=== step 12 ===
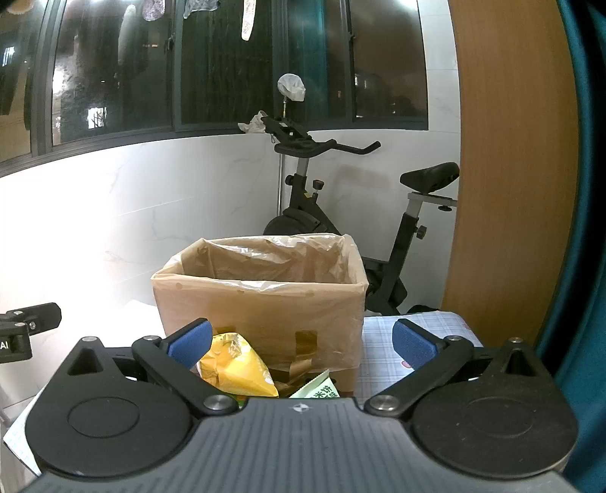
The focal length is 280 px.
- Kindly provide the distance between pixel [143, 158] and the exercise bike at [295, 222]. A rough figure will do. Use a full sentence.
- From pixel [143, 158] to the exercise bike at [295, 222] it is 82 cm.
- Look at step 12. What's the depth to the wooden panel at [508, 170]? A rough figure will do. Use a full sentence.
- The wooden panel at [508, 170] has a depth from the camera of 52 cm.
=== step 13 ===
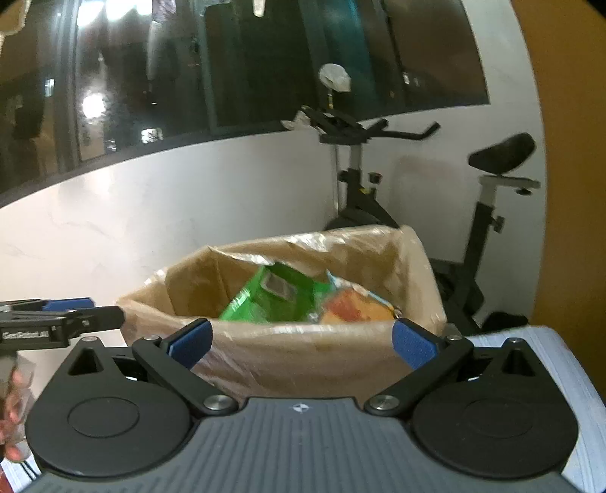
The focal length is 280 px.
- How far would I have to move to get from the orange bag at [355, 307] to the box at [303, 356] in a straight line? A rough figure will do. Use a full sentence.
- The Euclidean distance from the orange bag at [355, 307] to the box at [303, 356] measures 11 cm.
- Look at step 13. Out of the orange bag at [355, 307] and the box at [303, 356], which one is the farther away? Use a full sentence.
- Out of the orange bag at [355, 307] and the box at [303, 356], the one further from the camera is the orange bag.
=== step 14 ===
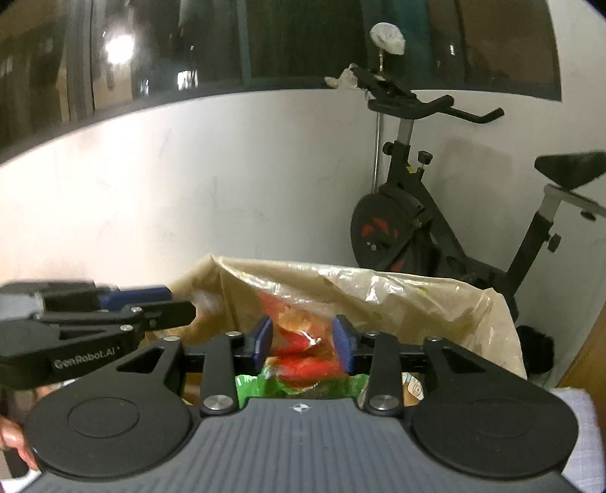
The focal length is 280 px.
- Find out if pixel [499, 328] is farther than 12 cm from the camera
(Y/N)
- Y.
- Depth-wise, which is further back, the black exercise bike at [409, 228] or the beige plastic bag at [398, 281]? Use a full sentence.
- Seen from the camera, of the black exercise bike at [409, 228] and the beige plastic bag at [398, 281] the further one is the black exercise bike.
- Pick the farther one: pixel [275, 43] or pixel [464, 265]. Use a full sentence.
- Seen from the camera, of pixel [275, 43] and pixel [464, 265] the further one is pixel [275, 43].
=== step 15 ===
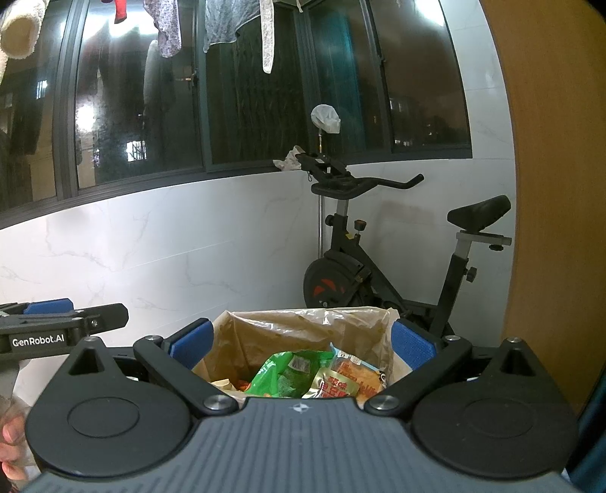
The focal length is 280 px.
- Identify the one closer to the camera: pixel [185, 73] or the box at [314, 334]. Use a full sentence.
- Between pixel [185, 73] and the box at [314, 334], the lens is nearest to the box at [314, 334].
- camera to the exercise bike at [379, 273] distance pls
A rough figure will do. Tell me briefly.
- The depth of the exercise bike at [379, 273] is 122 cm.
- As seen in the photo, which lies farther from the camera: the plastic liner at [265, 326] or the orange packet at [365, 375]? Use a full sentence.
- Of the pair the plastic liner at [265, 326] and the orange packet at [365, 375], the one farther out is the plastic liner.
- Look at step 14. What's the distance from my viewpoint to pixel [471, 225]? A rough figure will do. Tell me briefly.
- Measured from the camera, pixel [471, 225] is 107 cm away.
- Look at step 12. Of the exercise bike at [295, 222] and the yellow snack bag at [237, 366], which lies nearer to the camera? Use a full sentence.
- The exercise bike at [295, 222] and the yellow snack bag at [237, 366] differ in depth, and the closer of them is the yellow snack bag.
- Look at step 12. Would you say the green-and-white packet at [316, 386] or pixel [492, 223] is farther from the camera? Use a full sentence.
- Of the green-and-white packet at [316, 386] and pixel [492, 223], the camera is farther from pixel [492, 223].
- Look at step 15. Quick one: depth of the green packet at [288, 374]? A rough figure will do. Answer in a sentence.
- The distance from the camera to the green packet at [288, 374] comes out to 34 cm.
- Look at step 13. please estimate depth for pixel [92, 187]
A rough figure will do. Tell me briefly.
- Along the camera's viewing axis, pixel [92, 187] is 90 cm out.
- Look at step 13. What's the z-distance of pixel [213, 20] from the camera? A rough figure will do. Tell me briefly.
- The camera is separated from pixel [213, 20] by 117 cm.
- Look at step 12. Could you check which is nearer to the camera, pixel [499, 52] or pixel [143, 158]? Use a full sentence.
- For pixel [499, 52] versus pixel [143, 158], closer to the camera is pixel [499, 52].
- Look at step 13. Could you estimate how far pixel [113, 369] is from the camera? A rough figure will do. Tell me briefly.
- The camera sees pixel [113, 369] at a depth of 6 cm.
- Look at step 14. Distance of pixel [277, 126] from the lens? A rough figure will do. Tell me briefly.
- The camera is separated from pixel [277, 126] by 112 cm.
